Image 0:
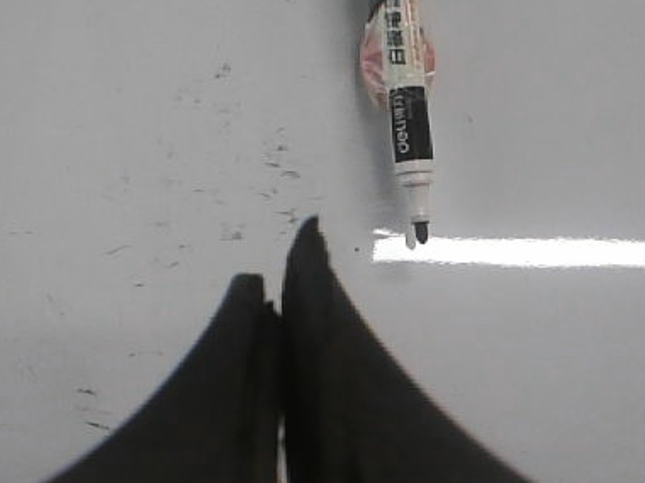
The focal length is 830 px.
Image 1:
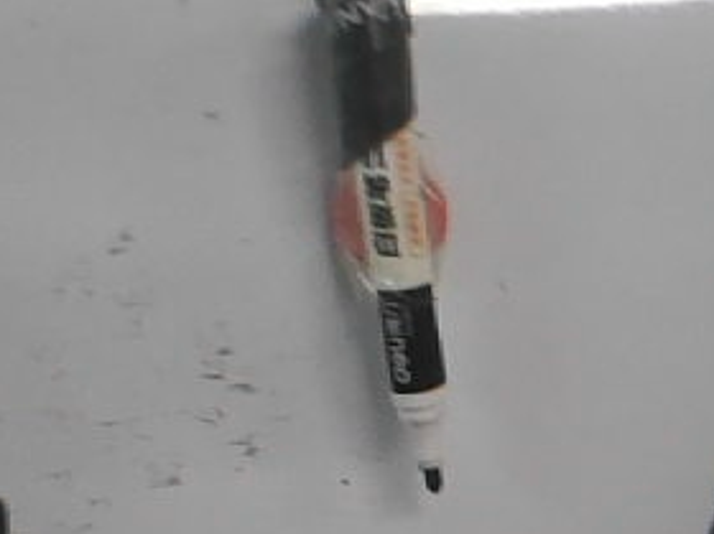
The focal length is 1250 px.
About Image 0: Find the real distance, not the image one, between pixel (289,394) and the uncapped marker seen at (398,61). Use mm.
About 225 mm apart.
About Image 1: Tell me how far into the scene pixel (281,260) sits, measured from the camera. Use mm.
The camera is 331 mm from pixel (281,260).
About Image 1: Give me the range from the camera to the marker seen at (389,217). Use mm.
Depth: 305 mm.
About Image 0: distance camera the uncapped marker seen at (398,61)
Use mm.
I'd estimate 311 mm.
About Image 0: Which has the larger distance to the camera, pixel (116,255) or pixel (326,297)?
Pixel (116,255) is more distant.
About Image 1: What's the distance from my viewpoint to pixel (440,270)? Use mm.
That's 331 mm.
